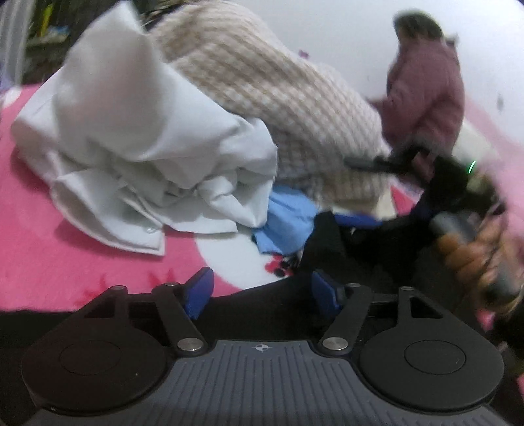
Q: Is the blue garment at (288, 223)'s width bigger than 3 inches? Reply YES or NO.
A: NO
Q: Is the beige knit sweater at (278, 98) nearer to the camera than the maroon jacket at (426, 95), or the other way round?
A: the beige knit sweater
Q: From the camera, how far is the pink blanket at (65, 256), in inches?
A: 4.9 inches
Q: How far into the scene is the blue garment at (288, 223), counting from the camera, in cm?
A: 21.5 centimeters
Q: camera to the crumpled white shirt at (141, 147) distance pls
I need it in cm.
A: 13.4 centimeters
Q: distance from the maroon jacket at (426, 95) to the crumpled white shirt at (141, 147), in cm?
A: 76.6 centimeters
